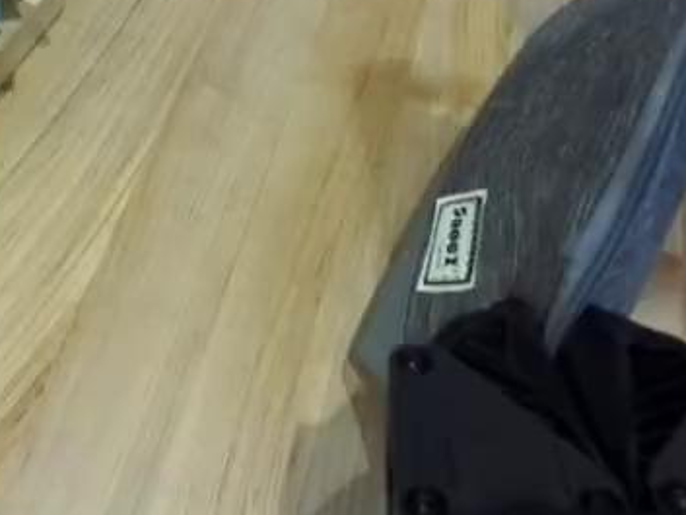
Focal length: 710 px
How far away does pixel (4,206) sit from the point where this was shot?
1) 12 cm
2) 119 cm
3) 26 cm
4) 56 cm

3)

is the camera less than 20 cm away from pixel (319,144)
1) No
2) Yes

1)

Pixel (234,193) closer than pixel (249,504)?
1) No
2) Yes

1)

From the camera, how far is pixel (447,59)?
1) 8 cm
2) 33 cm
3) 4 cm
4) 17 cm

2)

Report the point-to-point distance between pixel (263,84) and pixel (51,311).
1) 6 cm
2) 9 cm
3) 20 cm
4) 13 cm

4)

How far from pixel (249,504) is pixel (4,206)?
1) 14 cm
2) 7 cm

1)

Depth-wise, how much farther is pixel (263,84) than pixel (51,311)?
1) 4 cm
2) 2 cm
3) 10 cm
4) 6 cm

4)

